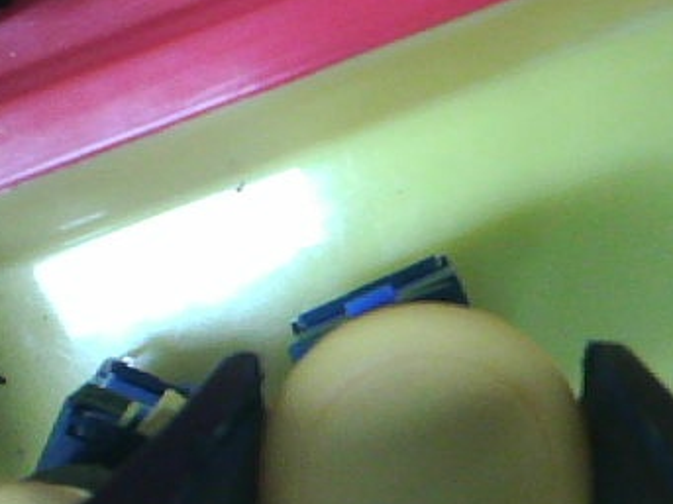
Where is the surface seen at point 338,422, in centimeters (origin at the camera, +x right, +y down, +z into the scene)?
(0.0, 1.8, 10.8)

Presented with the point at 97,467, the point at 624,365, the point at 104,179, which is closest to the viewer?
the point at 624,365

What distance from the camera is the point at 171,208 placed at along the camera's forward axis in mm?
199

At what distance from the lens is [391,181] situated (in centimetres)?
19.8

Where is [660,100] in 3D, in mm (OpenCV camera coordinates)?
(67, -31, 193)

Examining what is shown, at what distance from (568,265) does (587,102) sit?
0.111ft

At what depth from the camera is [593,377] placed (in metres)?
0.104

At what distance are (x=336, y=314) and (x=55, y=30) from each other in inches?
3.17

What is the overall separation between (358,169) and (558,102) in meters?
0.044

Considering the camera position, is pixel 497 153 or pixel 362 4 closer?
pixel 362 4

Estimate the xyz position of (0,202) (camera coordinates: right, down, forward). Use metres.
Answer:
(-0.059, -0.009, 0.176)

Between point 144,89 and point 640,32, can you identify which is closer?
point 144,89

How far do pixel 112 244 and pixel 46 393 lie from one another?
0.033m

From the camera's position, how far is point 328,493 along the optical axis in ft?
0.351

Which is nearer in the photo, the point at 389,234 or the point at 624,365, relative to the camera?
the point at 624,365

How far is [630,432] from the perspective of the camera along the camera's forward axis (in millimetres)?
92

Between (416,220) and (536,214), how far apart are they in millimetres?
25

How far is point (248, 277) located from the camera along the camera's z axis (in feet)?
0.659

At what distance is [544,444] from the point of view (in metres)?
0.106

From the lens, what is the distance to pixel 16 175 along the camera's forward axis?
17.0 centimetres

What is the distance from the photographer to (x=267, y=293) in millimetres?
201

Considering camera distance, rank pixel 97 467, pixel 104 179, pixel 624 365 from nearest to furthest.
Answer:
pixel 624 365, pixel 97 467, pixel 104 179

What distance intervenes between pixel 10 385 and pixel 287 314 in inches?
2.22
